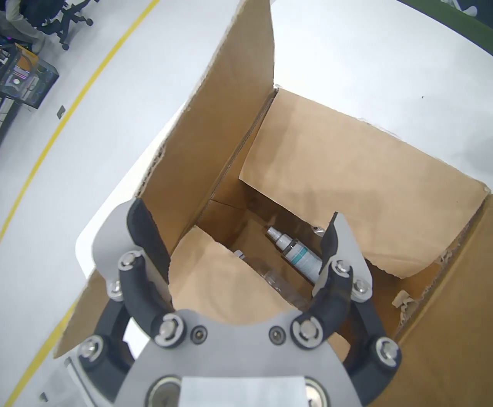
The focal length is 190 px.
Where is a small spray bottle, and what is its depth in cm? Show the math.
Location: (297, 253)
Endpoints: (287, 260), (302, 243)
Size in the image = sqrt((302 - 287)^2 + (260 - 243)^2) = 23 px
Real size: about 3.7 cm
Distance = focal length * real size / size in the image = 190 * 3.7 / 23 = 30.6 cm
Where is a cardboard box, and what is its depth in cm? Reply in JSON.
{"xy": [250, 156], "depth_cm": 23.8}
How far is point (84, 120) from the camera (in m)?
1.496
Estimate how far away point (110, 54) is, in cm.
149.5
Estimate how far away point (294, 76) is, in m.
0.373
